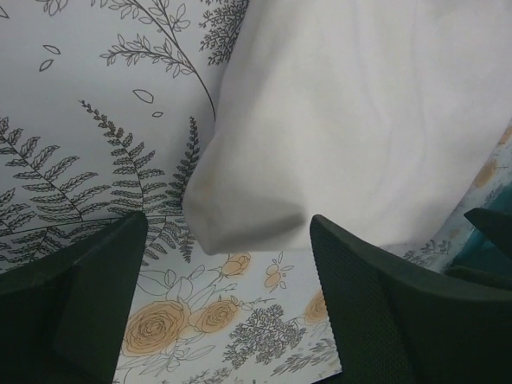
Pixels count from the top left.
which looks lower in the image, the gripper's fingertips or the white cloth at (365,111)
the gripper's fingertips
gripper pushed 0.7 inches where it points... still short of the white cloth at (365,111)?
yes
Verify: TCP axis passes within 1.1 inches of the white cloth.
no
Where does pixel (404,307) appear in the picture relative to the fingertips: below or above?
below
